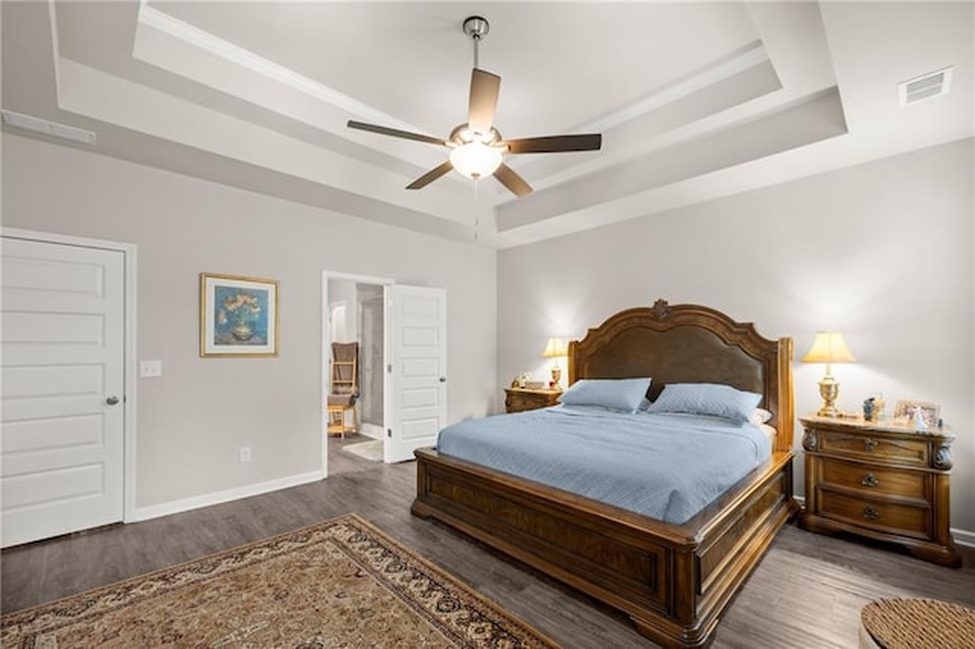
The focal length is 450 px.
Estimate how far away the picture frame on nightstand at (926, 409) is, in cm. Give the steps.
Edge pixels: (894, 409), (942, 421)
True size: about 34.0 cm
Size in pixels = sqrt((942 - 894)^2 + (421 - 409)^2) = 49 px
Distance from the camera = focal length * true size / size in pixels = 450 * 34.0 / 49 = 312.2 cm
